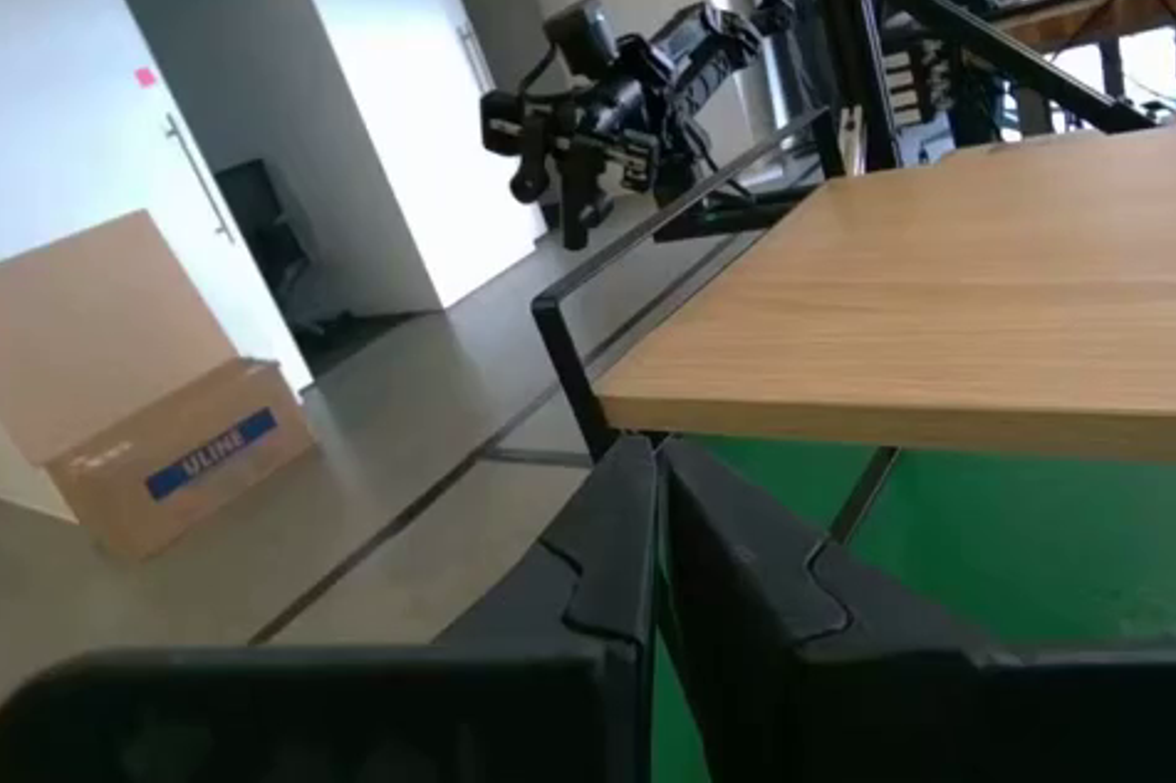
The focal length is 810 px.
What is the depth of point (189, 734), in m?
0.034
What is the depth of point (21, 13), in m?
3.105
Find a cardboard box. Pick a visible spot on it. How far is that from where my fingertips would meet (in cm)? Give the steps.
Where the fingertips would meet: pixel (679, 476), depth ≈ 10.9 cm
Cardboard box: pixel (137, 449), depth ≈ 279.2 cm
Ahead = object depth - fingertip depth = 279.2 - 10.9 = 268.3 cm
Right of the fingertips ≈ -162.0 cm
Down from the fingertips ≈ 36.8 cm
Straight-line distance = √(ahead² + right² + down²) = √(268.3² + (-162.0)² + 36.8²) = 315.6 cm
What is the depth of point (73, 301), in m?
2.993
